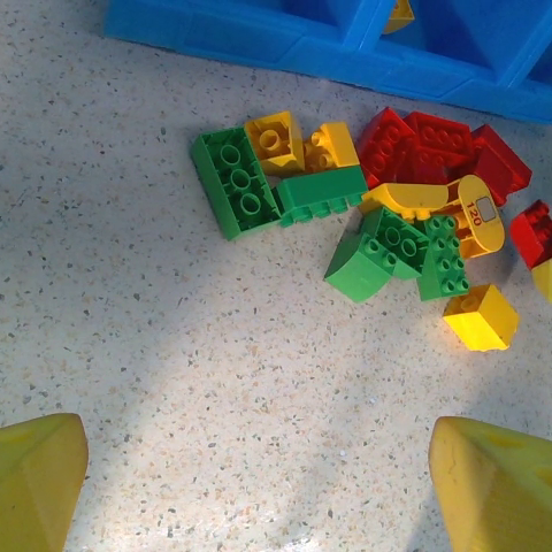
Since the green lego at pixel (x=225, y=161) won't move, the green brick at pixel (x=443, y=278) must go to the left in the image to meet it.
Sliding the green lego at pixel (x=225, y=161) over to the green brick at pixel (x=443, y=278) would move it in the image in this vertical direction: down.
